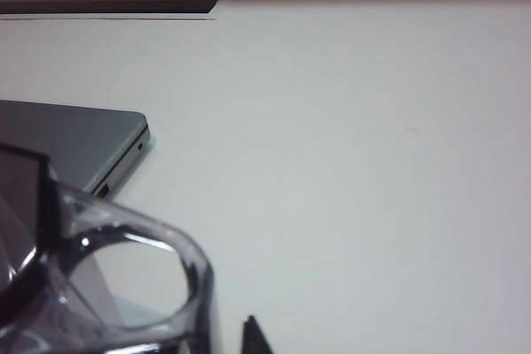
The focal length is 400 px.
Query: For alignment with the laptop at <92, 145>, is a left correction of the hand required? Yes or no?
Result: yes
Query: What is the projected distance from the fingertips to the laptop at <92, 145> along the approach direction, in cm?
Result: ~15.0cm
